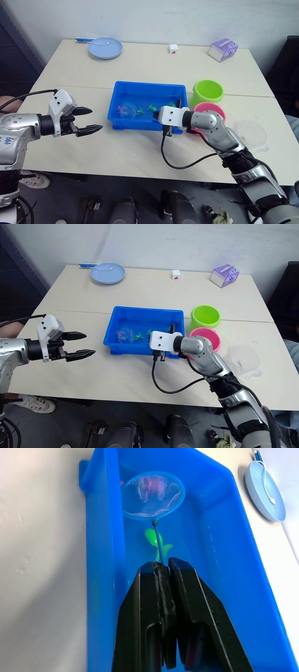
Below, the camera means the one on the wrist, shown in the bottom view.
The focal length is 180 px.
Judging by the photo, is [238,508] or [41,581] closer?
[41,581]

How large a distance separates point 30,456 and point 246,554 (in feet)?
0.868

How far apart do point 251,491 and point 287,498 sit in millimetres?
192

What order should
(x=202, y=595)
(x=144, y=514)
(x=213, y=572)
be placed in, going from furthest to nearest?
1. (x=213, y=572)
2. (x=144, y=514)
3. (x=202, y=595)

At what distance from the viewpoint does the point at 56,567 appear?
6.33 inches

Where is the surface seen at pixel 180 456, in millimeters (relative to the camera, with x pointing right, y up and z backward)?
(36, 120, -215)

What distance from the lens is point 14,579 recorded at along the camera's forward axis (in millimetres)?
141

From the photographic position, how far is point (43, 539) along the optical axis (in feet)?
0.535

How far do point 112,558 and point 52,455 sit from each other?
0.517ft

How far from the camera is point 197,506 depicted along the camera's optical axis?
286 millimetres

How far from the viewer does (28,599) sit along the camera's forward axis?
141 mm

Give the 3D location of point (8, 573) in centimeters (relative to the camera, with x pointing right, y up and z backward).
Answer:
(-10.9, -1.2, -14.0)

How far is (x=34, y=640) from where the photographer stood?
134 mm

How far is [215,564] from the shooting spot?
0.265 metres

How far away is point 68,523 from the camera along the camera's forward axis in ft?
0.593

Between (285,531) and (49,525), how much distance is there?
66.0 centimetres

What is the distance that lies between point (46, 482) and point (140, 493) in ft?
0.307

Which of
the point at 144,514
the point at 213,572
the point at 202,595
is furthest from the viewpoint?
the point at 213,572

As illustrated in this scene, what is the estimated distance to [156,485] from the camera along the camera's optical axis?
18.7 centimetres

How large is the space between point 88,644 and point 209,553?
0.198 m

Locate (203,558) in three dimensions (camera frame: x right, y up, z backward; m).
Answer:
(0.075, -0.001, -0.262)

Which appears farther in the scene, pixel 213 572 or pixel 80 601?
pixel 213 572
